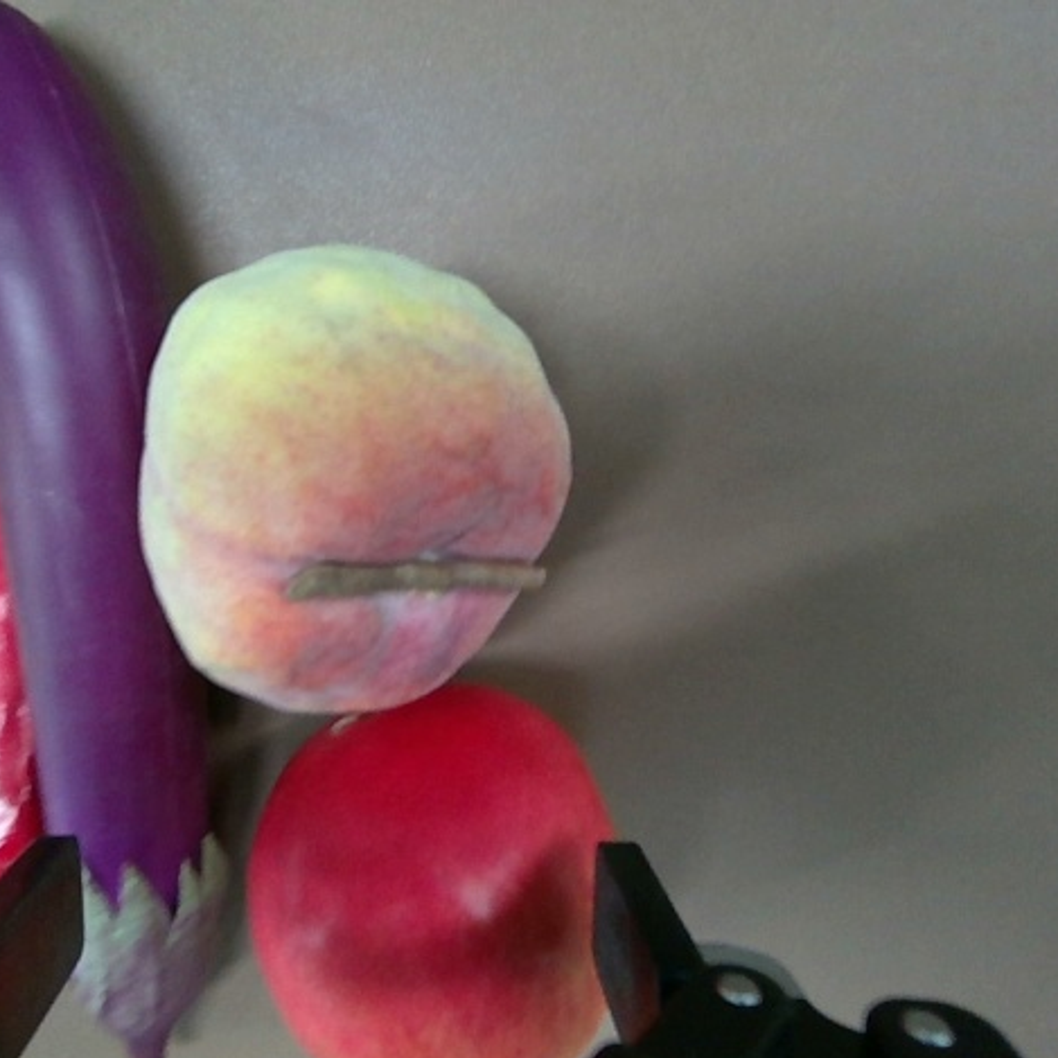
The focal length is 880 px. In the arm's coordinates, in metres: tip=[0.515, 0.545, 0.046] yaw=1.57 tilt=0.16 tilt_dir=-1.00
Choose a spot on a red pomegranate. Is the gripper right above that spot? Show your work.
Red pomegranate: at (431, 892)
Where the gripper would land: (345, 862)
Error right in the image ≈ 0.018 m
Error up in the image ≈ 0.006 m (measured parallel to the ground, though from here the point appears below the landing spot)
Image right, in the arm's axes = (cos(yaw), sin(yaw)) = (cos(1.57), sin(1.57)) = (0.001, 1.000)
Image up, in the arm's axes = (-sin(yaw), cos(yaw)) = (-1.000, 0.001)
Move = error right × image right + error up × image up = 0.018 × (0.001, 1.000) + 0.006 × (-1.000, 0.001) = (-0.006, 0.018) m
Goal = tip + move = (0.515, 0.545) + (-0.006, 0.018) = (0.509, 0.563) m
Length of the move = √((-0.006)² + 0.018²) = 0.019 m
Lined up (within 0.02 m)? 0.019 < 0.02, so yes
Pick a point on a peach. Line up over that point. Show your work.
Peach: at (353, 474)
Where the gripper would land: (345, 862)
Error right in the image ≈ 0.008 m
Error up in the image ≈ 0.077 m
Image right, in the arm's axes = (cos(yaw), sin(yaw)) = (cos(1.57), sin(1.57)) = (0.001, 1.000)
Image up, in the arm's axes = (-sin(yaw), cos(yaw)) = (-1.000, 0.001)
Move = error right × image right + error up × image up = 0.008 × (0.001, 1.000) + 0.077 × (-1.000, 0.001) = (-0.077, 0.008) m
Goal = tip + move = (0.515, 0.545) + (-0.077, 0.008) = (0.438, 0.553) m
Length of the move = √((-0.077)² + 0.008²) = 0.077 m
Lined up to begin with (within 0.02 m)? 0.077 ≥ 0.02, so no
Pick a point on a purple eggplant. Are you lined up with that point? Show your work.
Purple eggplant: at (62, 497)
Where the gripper would land: (345, 862)
Error right in the image ≈ -0.054 m
Error up in the image ≈ 0.068 m
Image right, in the arm's axes = (cos(yaw), sin(yaw)) = (cos(1.57), sin(1.57)) = (0.001, 1.000)
Image up, in the arm's axes = (-sin(yaw), cos(yaw)) = (-1.000, 0.001)
Move = error right × image right + error up × image up = -0.054 × (0.001, 1.000) + 0.068 × (-1.000, 0.001) = (-0.068, -0.054) m
Goal = tip + move = (0.515, 0.545) + (-0.068, -0.054) = (0.447, 0.491) m
Length of the move = √((-0.068)² + (-0.054)²) = 0.087 m
Lined up (within 0.02 m)? 0.087 ≥ 0.02, so no
